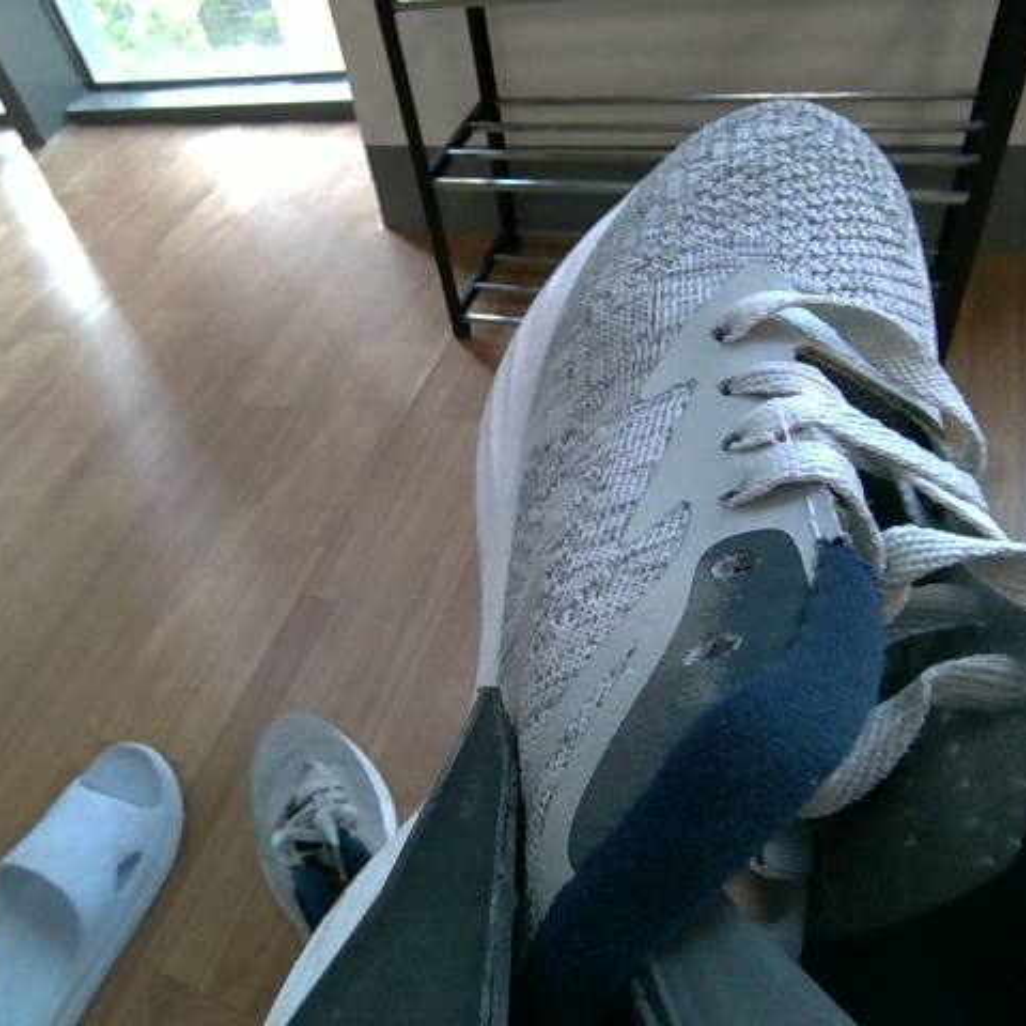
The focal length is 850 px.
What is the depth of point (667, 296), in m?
0.132
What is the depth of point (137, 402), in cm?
106.7
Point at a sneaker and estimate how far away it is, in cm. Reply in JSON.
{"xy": [319, 796], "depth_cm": 63.0}
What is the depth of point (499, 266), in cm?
109.0
